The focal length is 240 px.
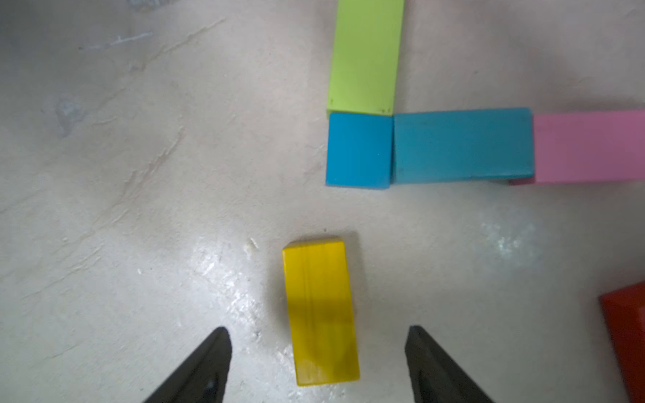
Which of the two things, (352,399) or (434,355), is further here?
(352,399)

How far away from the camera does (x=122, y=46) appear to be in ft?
0.421

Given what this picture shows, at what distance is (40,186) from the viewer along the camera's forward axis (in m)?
0.127

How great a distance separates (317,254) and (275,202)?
3.4cm

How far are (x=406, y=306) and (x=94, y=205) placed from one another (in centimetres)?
17.0

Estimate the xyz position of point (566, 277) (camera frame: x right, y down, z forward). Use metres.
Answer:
(0.122, 0.035, 0.124)

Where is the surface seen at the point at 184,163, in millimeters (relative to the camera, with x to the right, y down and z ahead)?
(-72, -19, 127)

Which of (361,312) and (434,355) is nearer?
(434,355)

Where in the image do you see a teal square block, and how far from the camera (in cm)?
(358, 150), 11.1 cm

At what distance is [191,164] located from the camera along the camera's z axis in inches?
4.98

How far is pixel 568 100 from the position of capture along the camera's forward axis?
0.125 m

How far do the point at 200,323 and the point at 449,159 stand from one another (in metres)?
0.143

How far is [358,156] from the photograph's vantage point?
11.1 cm

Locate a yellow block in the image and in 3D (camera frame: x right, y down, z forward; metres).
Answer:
[319, 309], at (-0.001, 0.047, 0.112)

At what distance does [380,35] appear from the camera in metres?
0.112

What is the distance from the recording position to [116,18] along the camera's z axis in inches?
5.07

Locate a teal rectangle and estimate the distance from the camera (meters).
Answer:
[461,146], 0.111 meters

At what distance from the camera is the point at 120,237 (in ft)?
0.413

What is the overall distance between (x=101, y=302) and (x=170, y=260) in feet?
0.138
